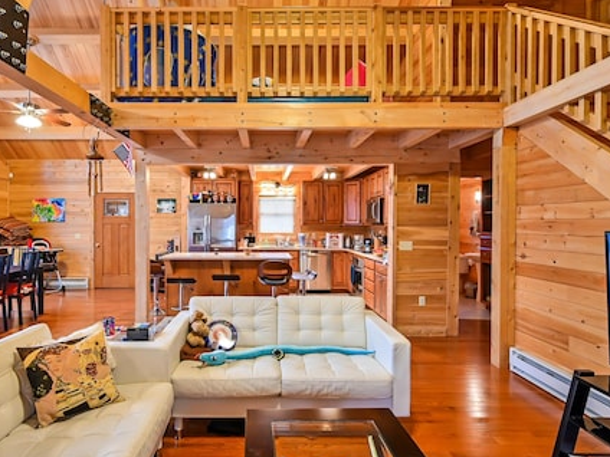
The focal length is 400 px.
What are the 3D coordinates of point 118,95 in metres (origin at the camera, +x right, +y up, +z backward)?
(-1.93, 1.37, -3.94)

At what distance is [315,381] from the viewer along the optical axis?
2.70 metres

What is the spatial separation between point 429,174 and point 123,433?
186 inches

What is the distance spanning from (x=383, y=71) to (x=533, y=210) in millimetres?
1950

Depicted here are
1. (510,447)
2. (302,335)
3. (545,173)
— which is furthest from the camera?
(545,173)

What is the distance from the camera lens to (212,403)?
2643 mm

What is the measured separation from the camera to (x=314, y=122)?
414cm

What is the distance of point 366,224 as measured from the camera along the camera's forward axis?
326 inches

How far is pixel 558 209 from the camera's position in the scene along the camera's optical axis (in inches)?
145

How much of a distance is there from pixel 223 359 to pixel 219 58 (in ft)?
9.02

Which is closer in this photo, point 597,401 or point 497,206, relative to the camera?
point 597,401

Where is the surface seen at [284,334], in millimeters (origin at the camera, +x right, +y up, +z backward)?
(-187, -857, -3275)

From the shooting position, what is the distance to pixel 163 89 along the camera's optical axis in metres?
4.00

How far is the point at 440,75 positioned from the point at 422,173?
1468 mm

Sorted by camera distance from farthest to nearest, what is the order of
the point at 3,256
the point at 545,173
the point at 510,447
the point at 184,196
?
the point at 184,196 > the point at 3,256 > the point at 545,173 > the point at 510,447

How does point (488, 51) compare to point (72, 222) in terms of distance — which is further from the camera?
point (72, 222)

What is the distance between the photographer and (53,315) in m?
5.82

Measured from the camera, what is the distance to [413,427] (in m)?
2.96

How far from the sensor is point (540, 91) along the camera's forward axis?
12.3 ft

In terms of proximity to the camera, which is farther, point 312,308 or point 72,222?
point 72,222

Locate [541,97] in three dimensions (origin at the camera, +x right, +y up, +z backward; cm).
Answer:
(199, 113, -371)

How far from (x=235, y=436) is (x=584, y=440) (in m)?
2.37

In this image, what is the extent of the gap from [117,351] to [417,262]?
4.01 meters
